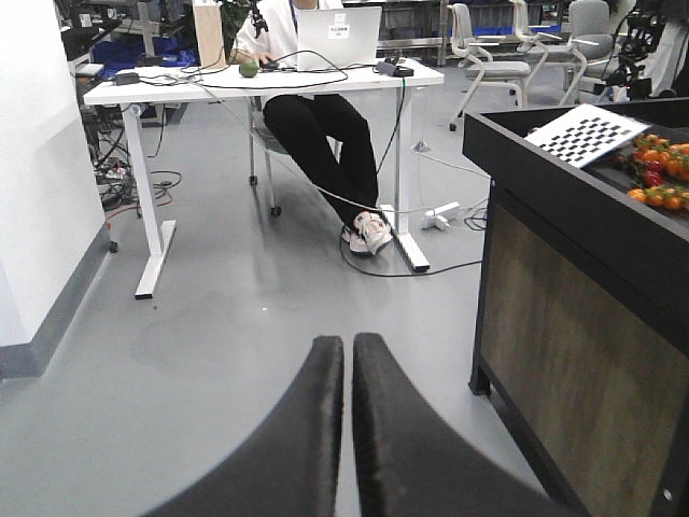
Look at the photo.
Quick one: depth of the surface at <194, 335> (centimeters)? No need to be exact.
175
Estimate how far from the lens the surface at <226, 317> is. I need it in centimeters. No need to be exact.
184
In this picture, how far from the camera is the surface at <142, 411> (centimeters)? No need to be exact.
144
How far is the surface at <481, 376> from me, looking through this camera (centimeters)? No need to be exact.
144
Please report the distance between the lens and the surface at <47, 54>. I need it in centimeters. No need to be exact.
189
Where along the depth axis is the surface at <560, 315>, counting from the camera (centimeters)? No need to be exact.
101
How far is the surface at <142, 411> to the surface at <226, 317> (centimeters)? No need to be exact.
47
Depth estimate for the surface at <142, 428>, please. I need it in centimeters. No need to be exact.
138
